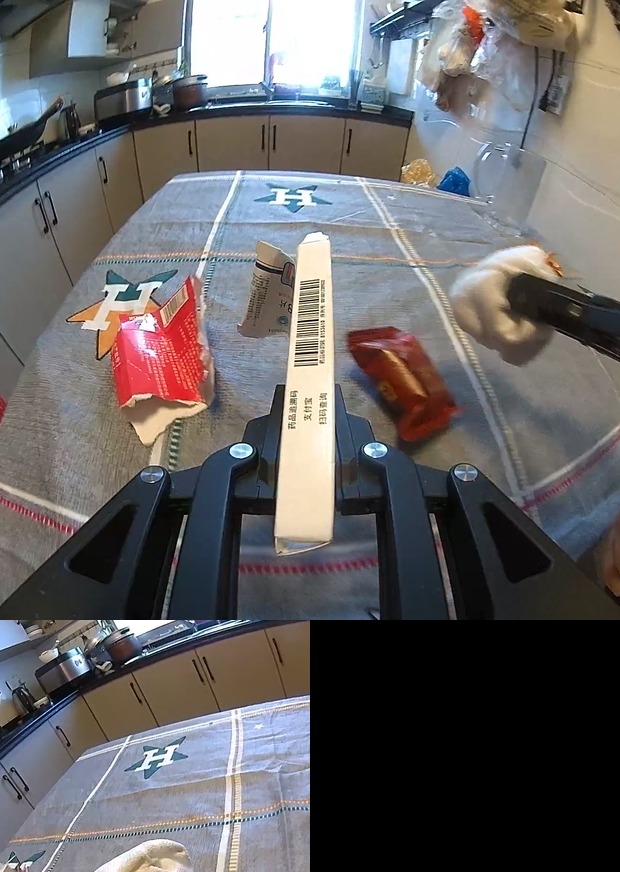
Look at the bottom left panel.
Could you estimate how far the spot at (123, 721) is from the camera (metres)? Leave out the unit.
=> 1.706
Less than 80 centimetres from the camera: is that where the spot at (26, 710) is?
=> no
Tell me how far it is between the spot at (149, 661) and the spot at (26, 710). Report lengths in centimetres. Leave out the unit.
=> 88.8
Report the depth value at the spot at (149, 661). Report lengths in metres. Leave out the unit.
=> 1.494
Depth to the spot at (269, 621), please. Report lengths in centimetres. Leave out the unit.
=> 121.2
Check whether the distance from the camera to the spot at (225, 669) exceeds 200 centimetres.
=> no
